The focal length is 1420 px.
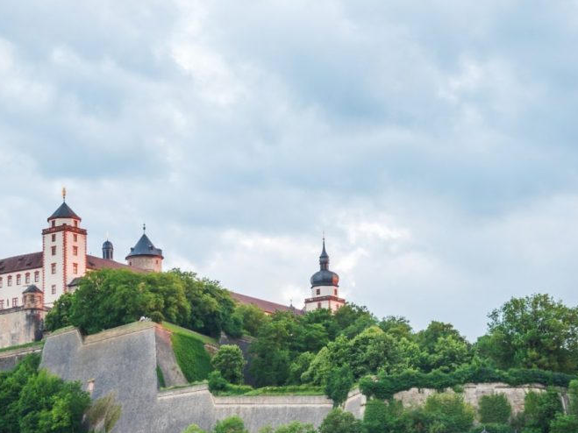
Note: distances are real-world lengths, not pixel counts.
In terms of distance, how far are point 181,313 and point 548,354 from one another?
52.4 ft

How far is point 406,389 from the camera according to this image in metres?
47.8

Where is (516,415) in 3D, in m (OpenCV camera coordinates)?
(7.30, 6.45, 46.78)

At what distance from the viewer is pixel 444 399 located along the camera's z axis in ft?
154

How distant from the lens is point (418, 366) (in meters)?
51.4

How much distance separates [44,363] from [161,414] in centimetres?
937

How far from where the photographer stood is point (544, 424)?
150 ft

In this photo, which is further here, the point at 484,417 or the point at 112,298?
the point at 112,298

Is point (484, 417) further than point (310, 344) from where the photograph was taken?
No

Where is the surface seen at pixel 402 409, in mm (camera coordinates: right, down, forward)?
(3636, 6259, 46326)

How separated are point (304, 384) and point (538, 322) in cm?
904

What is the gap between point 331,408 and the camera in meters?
48.9

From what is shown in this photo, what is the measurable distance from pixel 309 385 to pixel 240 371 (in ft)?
16.6

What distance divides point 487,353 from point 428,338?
7.69ft

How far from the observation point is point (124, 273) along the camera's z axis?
6156 centimetres

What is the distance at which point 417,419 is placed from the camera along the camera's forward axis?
149 ft

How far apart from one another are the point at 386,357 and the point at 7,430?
15.6 meters

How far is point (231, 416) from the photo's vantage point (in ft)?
164

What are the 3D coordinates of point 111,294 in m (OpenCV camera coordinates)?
(-7.56, 3.31, 60.41)

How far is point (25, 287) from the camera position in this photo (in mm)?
77876
